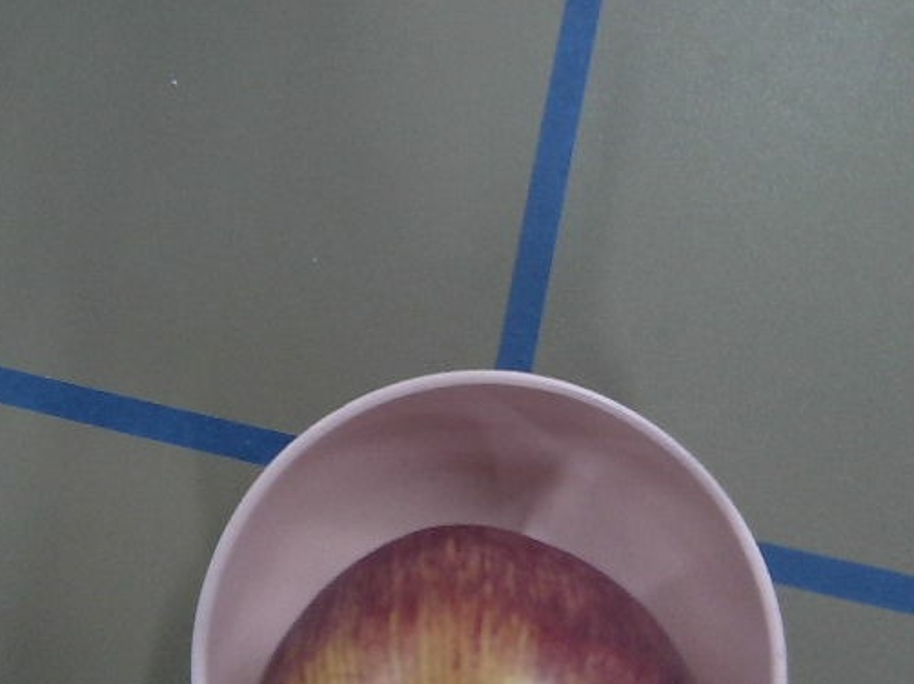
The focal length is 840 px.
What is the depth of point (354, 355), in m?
0.234
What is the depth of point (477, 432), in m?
0.201
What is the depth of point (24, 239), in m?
0.241
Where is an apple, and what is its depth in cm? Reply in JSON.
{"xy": [465, 639], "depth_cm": 14.9}
